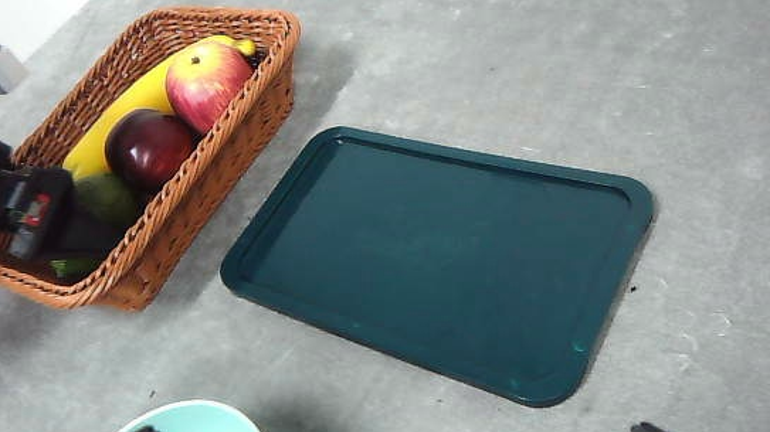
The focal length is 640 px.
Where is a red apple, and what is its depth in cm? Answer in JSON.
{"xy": [207, 81], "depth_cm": 48.1}
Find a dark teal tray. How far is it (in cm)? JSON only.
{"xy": [441, 258], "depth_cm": 41.4}
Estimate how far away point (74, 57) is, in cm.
71.8
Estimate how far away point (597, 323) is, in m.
0.353
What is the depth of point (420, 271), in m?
0.413
